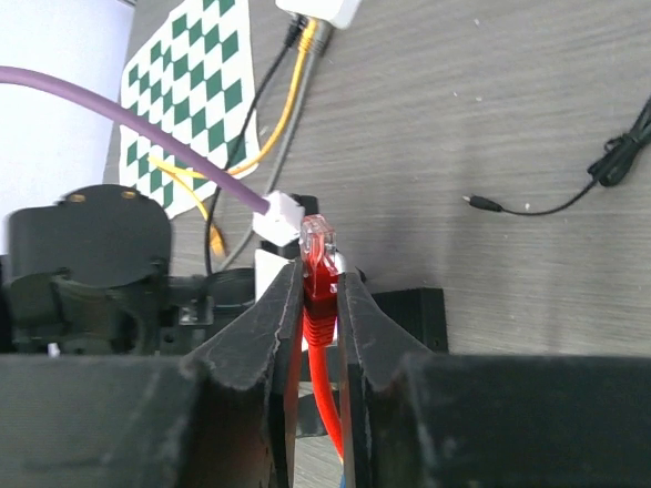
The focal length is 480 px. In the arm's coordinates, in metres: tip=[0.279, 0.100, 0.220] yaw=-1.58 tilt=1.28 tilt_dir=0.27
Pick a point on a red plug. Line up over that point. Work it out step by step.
Red plug: pixel (317, 253)
Where the gripper would land: (552, 321)
Error right in the image ≈ 0.009 m (measured parallel to the ground, though from here the point appears left of the landing spot)
Error up in the image ≈ 0.004 m
Image right, in the arm's axes = (cos(yaw), sin(yaw)) = (cos(-1.58), sin(-1.58)) = (-0.009, -1.000)
Image up, in the arm's axes = (-sin(yaw), cos(yaw)) = (1.000, -0.009)
Move = error right * image right + error up * image up = 0.009 * (-0.009, -1.000) + 0.004 * (1.000, -0.009) = (0.004, -0.009) m
Goal = tip + move = (0.279, 0.100) + (0.004, -0.009) = (0.283, 0.091) m
Distance to move = sqrt(0.004^2 + (-0.009)^2) = 0.010 m
Lined up before moving (within 0.02 m)? 0.010 < 0.02, so yes
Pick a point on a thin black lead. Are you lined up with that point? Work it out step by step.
Thin black lead: pixel (634, 144)
Where the gripper would land: (552, 321)
Error right in the image ≈ 0.061 m
Error up in the image ≈ 0.096 m
Image right, in the arm's axes = (cos(yaw), sin(yaw)) = (cos(-1.58), sin(-1.58)) = (-0.009, -1.000)
Image up, in the arm's axes = (-sin(yaw), cos(yaw)) = (1.000, -0.009)
Move = error right * image right + error up * image up = 0.061 * (-0.009, -1.000) + 0.096 * (1.000, -0.009) = (0.095, -0.062) m
Goal = tip + move = (0.279, 0.100) + (0.095, -0.062) = (0.374, 0.038) m
Distance to move = sqrt(0.095^2 + (-0.062)^2) = 0.113 m
Lined up (within 0.02 m)? 0.113 >= 0.02, so no
